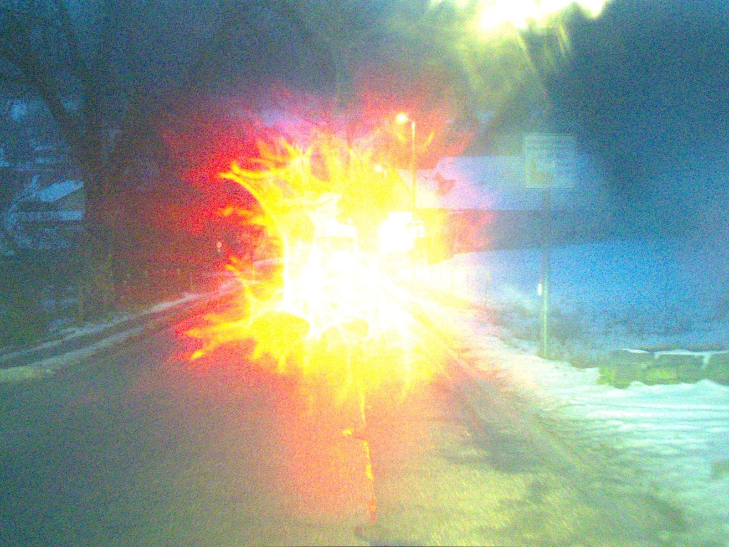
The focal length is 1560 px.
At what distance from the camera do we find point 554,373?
17.9 m

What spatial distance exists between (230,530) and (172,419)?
20.0ft

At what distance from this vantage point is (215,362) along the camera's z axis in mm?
20978

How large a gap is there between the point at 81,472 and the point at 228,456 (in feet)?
3.52

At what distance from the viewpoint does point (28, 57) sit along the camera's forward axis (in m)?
45.8

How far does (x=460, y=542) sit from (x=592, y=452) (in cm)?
388

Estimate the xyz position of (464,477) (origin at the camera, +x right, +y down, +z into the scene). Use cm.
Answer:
(67, 137, 1055)

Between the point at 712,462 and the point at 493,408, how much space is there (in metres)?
4.55

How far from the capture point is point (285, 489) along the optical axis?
32.2 ft

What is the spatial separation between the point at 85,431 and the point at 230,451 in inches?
93.6

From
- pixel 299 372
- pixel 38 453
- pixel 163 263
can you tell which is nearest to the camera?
pixel 38 453

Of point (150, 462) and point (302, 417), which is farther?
point (302, 417)

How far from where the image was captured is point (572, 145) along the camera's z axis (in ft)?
68.0

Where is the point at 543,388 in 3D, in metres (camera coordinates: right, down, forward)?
(1.86, 1.19, 16.22)

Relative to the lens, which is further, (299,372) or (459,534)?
(299,372)

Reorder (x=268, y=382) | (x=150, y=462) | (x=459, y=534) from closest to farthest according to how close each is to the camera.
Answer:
(x=459, y=534), (x=150, y=462), (x=268, y=382)

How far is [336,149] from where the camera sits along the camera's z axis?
237ft

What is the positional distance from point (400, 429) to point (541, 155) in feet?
26.6

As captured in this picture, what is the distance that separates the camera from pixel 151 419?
14.3m

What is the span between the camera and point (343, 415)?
14350 mm

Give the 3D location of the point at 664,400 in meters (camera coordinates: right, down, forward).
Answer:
(2.82, 1.19, 14.65)

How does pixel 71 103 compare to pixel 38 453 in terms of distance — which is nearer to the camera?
pixel 38 453

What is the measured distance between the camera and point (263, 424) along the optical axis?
44.5ft
